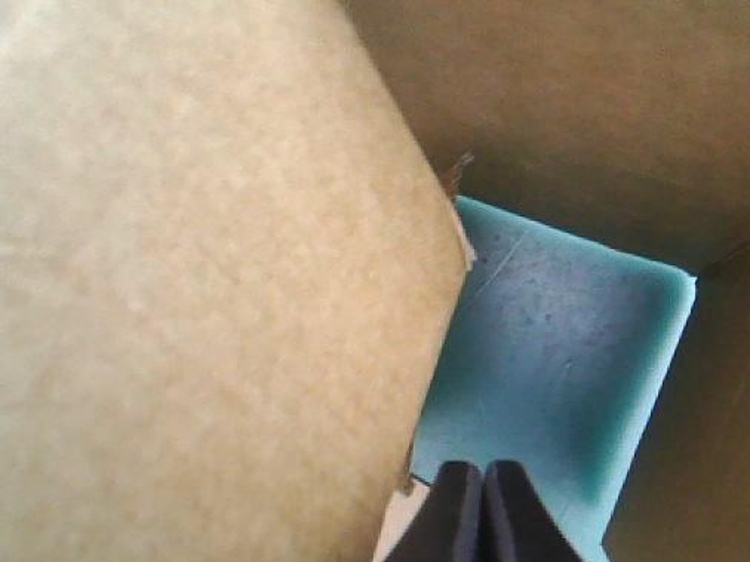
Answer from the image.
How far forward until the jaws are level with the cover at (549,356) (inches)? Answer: 5.8 in
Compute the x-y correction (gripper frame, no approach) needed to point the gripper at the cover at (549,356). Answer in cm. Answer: 2.7 cm right; 3.6 cm down
